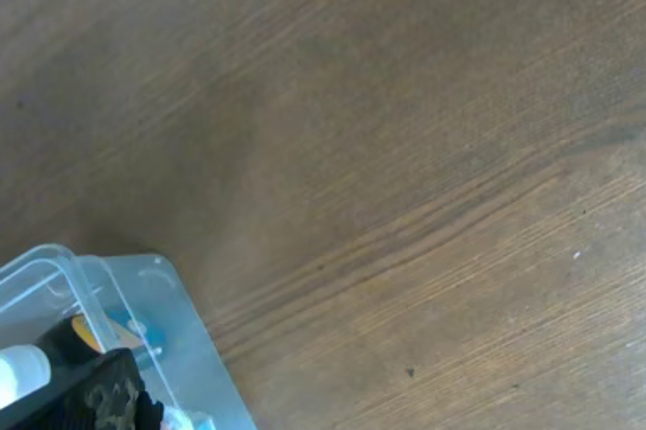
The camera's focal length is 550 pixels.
### What's the depth of the container near (122, 290) in this frame in meters? Just the number.
0.323

### how far sideways is the container near (122, 290) from the tool tip
Answer in meters. Just the number. Count right as positive.
-0.168

